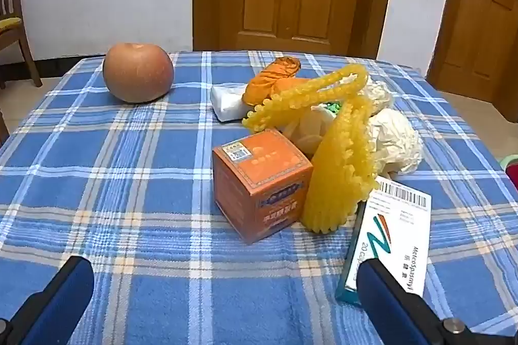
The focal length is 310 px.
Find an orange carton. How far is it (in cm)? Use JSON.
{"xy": [260, 184], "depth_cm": 16.6}
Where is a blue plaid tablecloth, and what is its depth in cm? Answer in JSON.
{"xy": [149, 230], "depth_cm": 20.1}
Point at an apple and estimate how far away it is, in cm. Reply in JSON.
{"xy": [138, 72], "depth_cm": 29.3}
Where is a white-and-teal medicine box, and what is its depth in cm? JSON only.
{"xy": [389, 240], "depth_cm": 16.7}
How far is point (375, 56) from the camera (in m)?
1.464
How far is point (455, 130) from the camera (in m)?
0.306
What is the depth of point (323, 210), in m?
0.177
